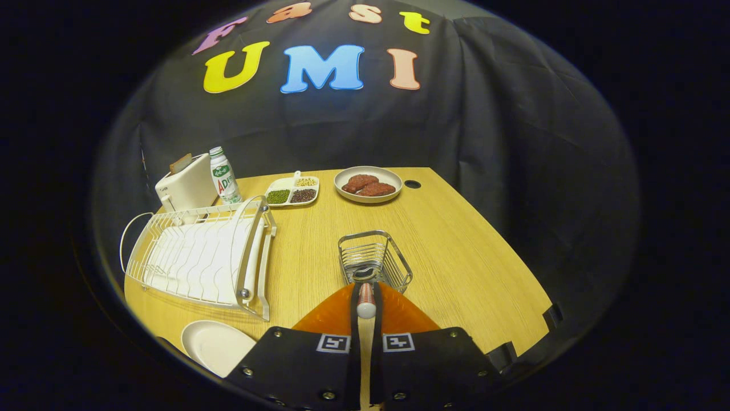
The real-world distance between the bowl at (368, 184) and the bottle at (224, 175) is approximately 409 mm.
Comparing the bowl at (368, 184) and the bottle at (224, 175), the more distant object is the bowl.
The distance from the camera to the light wooden table at (456, 240) is 373 mm.
Point (275, 163) lies at roughly 733 mm from the camera.
The 3D distance between point (366, 91) and the light wooden table at (456, 240) comes to 759 mm.
In the real scene, point (513, 124) and point (385, 341) are separated by 956 mm, point to point.
Point (385, 341) is at a depth of 64 mm.
The distance from the camera to point (513, 124) is 547 mm.
